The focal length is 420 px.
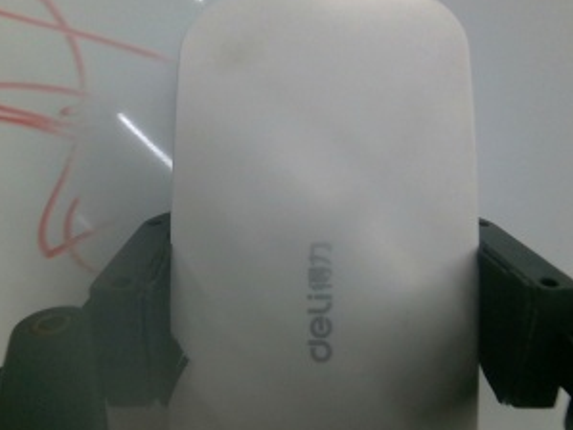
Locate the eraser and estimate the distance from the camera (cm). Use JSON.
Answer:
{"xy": [324, 233], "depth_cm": 7.5}

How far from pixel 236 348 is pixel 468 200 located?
5.0 centimetres

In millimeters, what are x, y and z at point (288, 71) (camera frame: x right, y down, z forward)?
(0, -27, 78)

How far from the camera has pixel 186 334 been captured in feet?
0.25

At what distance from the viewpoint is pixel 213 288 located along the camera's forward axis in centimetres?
7.5

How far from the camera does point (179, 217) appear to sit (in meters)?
0.08

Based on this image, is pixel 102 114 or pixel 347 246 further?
pixel 102 114

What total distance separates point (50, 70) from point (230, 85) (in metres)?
0.07

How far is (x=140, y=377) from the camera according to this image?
0.221 ft

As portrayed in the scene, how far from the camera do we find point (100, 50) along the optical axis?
0.372ft

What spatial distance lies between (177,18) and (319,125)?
64 millimetres

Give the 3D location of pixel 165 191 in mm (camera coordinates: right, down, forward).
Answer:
(-33, -6, 112)

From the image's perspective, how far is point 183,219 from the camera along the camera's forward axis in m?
0.08

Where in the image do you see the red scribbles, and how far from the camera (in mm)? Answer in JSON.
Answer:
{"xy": [14, 119], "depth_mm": 113}

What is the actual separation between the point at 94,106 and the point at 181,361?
7.5 centimetres

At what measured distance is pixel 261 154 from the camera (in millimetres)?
76

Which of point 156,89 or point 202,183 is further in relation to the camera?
point 156,89

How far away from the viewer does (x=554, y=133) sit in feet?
0.39
